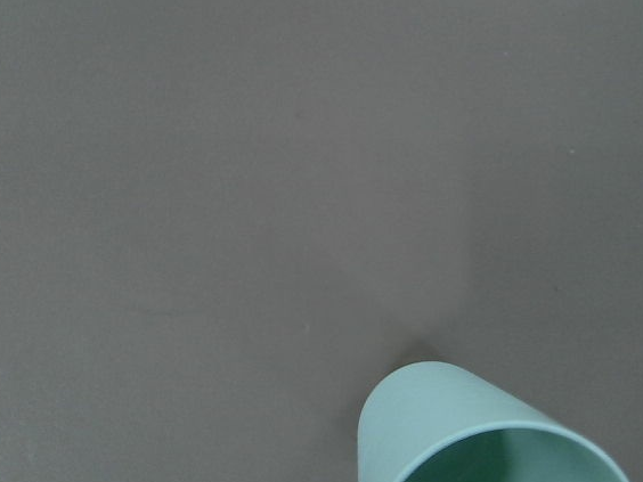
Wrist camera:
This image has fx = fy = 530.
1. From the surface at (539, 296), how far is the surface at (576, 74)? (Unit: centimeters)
~9.7 cm.
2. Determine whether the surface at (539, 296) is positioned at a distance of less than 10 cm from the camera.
Nope.
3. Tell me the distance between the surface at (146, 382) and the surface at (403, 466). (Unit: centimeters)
~12.3 cm.
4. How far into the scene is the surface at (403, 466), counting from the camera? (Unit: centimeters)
~14.8 cm.
